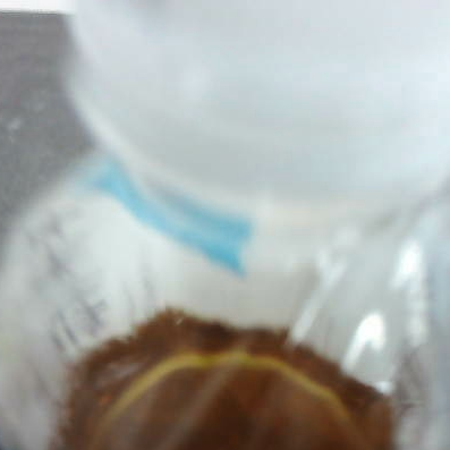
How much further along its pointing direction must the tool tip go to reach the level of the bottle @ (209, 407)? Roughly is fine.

3 centimetres

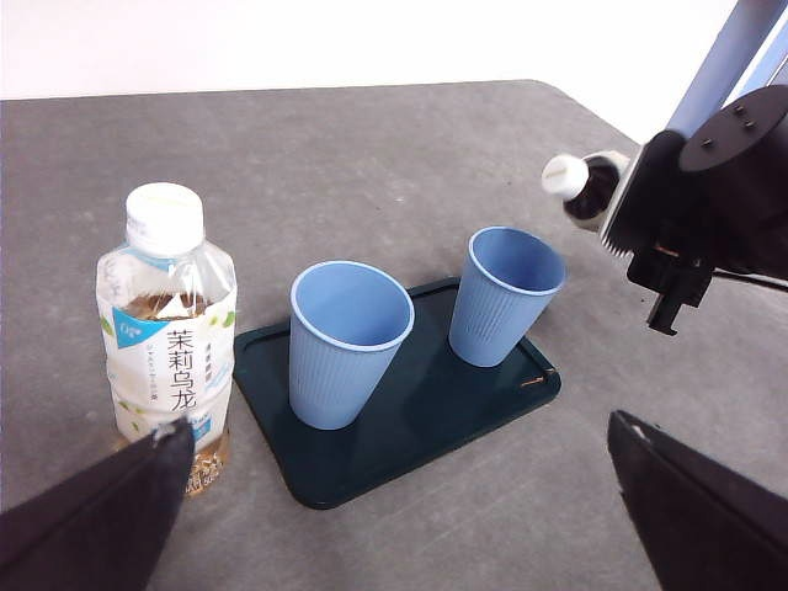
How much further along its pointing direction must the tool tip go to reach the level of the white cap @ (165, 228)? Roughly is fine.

13 centimetres

